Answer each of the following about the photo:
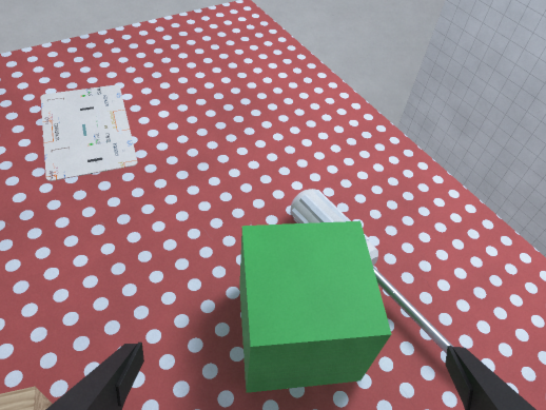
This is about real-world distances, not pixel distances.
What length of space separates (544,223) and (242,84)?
0.541 meters

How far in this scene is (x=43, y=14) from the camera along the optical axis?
1.620 meters

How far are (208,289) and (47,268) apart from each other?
0.280 feet

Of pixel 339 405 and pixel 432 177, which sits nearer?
pixel 339 405

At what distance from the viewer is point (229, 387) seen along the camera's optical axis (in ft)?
0.714

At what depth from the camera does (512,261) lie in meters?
0.273

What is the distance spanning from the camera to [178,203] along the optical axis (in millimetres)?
282

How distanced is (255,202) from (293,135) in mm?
69

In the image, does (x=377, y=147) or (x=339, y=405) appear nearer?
(x=339, y=405)

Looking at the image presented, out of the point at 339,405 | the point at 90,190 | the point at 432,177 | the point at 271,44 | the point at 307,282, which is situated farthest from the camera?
the point at 271,44

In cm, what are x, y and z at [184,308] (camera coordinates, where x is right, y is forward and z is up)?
(-4.5, 24.1, -5.3)

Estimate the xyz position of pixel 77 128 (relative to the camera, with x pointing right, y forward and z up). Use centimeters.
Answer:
(-13.3, 31.5, 5.2)

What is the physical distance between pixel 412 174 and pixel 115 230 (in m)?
0.197

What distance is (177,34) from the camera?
1.306ft

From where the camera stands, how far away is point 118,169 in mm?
296

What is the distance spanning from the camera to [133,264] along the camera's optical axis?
25.5 centimetres

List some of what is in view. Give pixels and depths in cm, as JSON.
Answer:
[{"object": "card", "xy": [85, 132], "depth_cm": 31.4}, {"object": "screwdriver", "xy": [325, 211], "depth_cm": 25.9}, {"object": "block", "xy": [309, 305], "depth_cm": 18.5}]

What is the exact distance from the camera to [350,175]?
1.012 feet
